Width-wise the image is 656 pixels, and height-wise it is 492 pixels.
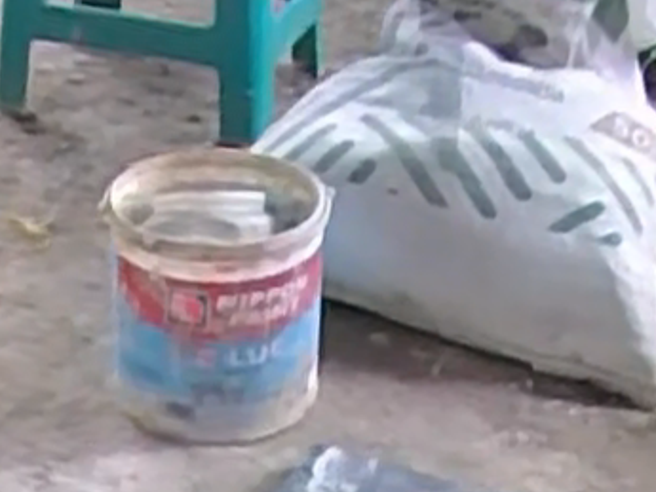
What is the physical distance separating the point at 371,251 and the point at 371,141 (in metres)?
0.103

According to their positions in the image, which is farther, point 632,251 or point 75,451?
point 632,251

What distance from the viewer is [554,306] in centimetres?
124.9

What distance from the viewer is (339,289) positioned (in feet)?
4.224

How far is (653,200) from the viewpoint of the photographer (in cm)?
129.9

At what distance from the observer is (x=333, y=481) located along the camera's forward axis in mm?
1063

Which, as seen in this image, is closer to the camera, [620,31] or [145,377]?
[145,377]

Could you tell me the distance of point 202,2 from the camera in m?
2.091

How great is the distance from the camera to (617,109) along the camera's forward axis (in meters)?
1.355

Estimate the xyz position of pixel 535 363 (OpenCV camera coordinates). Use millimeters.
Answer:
(189, 108, 1257)

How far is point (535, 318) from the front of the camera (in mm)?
1253

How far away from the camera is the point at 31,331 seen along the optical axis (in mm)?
1276

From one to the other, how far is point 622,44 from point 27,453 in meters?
0.831

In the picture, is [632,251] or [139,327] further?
[632,251]

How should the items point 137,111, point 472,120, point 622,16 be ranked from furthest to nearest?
point 137,111
point 622,16
point 472,120

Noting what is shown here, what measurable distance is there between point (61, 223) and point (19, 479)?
1.481 feet

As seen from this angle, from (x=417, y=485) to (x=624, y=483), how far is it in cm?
19.4

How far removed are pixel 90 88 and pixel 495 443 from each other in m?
0.926

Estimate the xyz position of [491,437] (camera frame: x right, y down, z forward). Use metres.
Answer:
(0.140, 0.165, 1.178)

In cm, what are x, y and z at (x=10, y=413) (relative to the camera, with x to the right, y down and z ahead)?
(-26.9, 14.2, 113.8)

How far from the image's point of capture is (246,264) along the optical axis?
41.64 inches

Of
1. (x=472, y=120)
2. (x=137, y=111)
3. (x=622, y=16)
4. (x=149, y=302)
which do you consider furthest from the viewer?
(x=137, y=111)

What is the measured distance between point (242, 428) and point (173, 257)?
0.181m
